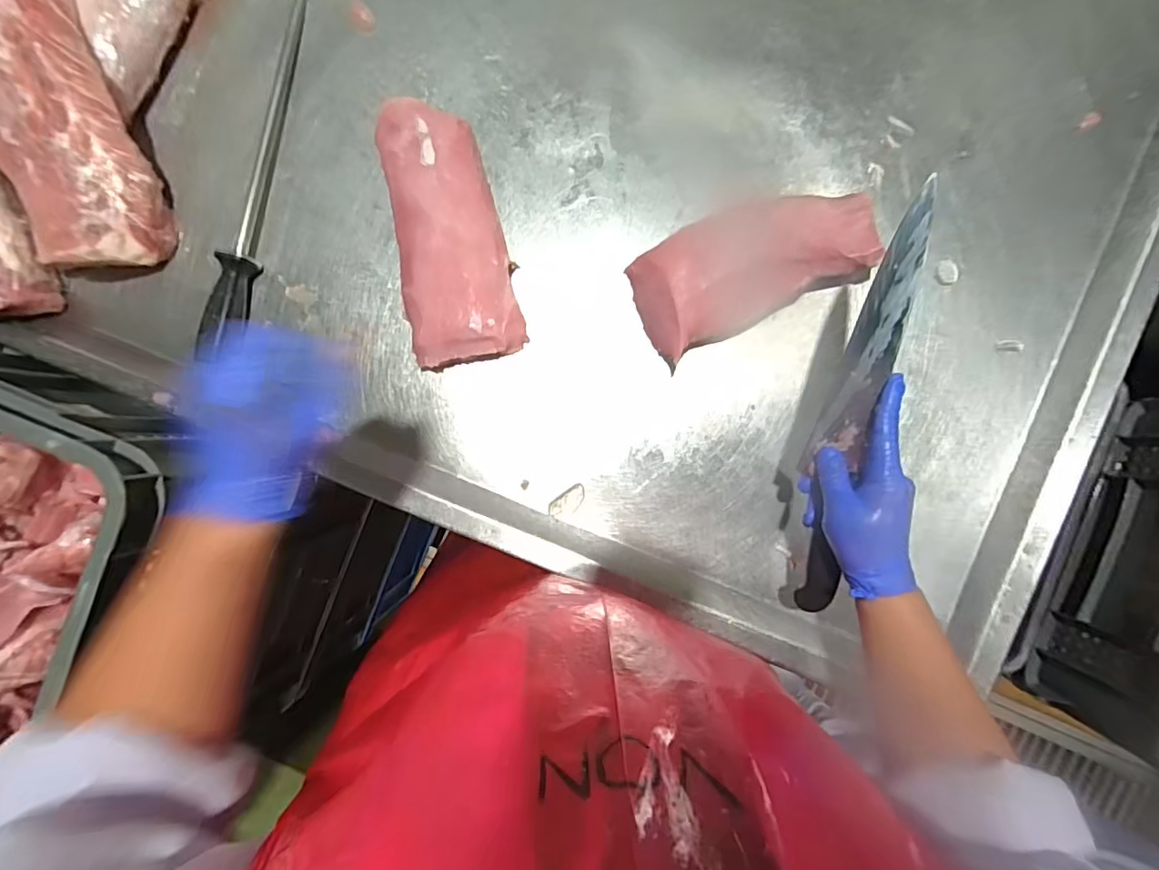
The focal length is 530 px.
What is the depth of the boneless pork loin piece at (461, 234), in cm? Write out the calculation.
Edges: (410, 97), (470, 362)
Actual size across the view ≈ 27.9 cm
Size in the image = sqrt((470 - 410)^2 + (362 - 97)^2) = 272 px
Distance = focal length * actual size / size in the image = 530 * 27.9 / 272 = 54.4 cm
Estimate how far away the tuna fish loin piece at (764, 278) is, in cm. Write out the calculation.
Edges: (640, 317), (873, 206)
Actual size across the view ≈ 25.4 cm
Size in the image = sqrt((873 - 640)^2 + (317 - 206)^2) = 258 px
Distance = focal length * actual size / size in the image = 530 * 25.4 / 258 = 52.2 cm
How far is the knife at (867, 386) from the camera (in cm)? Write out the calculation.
Edges: (926, 180), (811, 613)
Actual size across the view ≈ 37.5 cm
Size in the image = sqrt((926 - 811)^2 + (613 - 180)^2) = 448 px
Distance = focal length * actual size / size in the image = 530 * 37.5 / 448 = 44.4 cm
